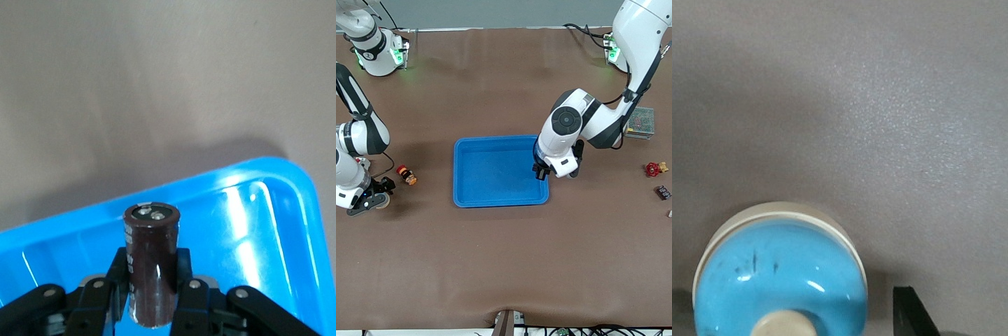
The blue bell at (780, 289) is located 5.1 centimeters from the end effector's fingertips.
